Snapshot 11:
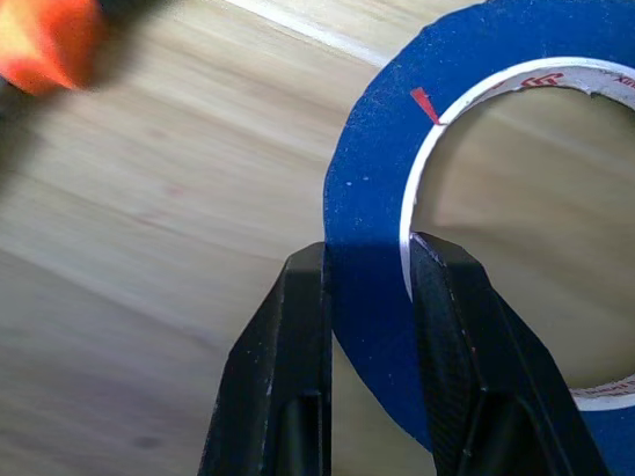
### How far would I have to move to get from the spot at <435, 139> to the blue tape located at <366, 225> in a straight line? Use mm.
26

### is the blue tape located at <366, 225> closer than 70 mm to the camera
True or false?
False.

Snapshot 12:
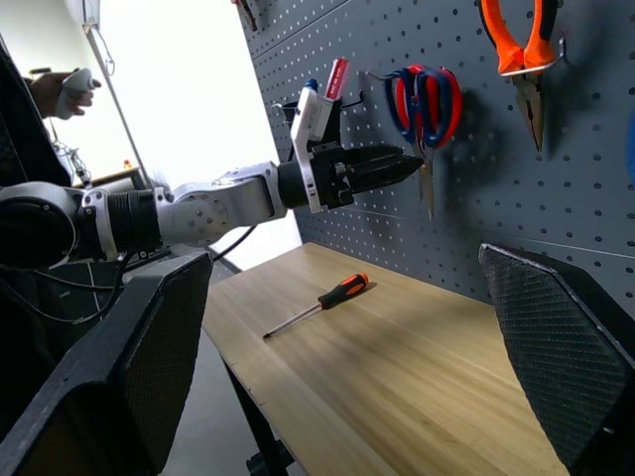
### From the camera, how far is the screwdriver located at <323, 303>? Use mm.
580

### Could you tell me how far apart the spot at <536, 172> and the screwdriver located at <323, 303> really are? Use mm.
333

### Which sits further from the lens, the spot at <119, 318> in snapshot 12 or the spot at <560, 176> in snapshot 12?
spot at <560, 176> in snapshot 12

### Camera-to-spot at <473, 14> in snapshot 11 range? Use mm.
104

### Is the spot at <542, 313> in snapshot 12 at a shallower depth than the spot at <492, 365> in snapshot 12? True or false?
True.

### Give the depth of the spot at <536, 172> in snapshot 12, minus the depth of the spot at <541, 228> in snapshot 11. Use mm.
247

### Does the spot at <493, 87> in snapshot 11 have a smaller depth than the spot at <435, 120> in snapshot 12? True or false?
True.

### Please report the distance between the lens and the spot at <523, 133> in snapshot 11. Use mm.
117

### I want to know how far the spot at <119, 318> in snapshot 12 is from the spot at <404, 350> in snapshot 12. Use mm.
416

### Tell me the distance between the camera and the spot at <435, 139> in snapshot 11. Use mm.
102

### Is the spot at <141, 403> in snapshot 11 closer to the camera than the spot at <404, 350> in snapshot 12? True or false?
True.

